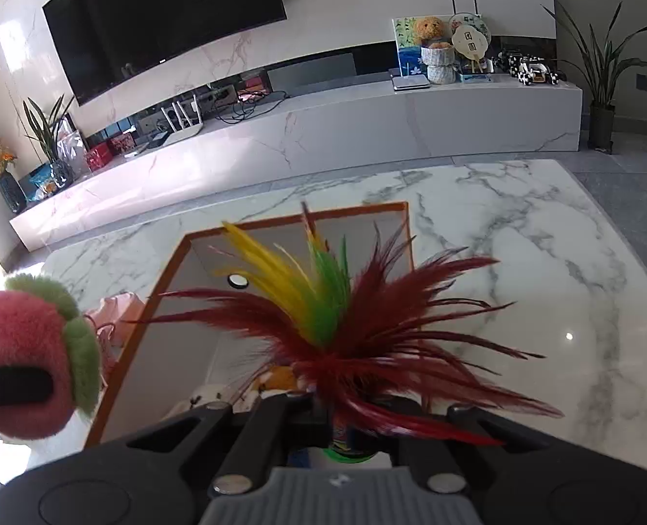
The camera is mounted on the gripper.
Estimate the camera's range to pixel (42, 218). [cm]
Close to 186.1 centimeters.
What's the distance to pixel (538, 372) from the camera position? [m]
Roughly 0.266 meters from the viewpoint.
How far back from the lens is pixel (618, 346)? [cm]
That's 25.5 centimeters.
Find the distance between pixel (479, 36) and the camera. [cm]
Roughly 122.0 centimeters from the viewpoint.
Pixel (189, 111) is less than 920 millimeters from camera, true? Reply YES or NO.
NO
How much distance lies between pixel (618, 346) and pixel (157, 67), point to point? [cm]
Around 197.4 centimeters, point to point.
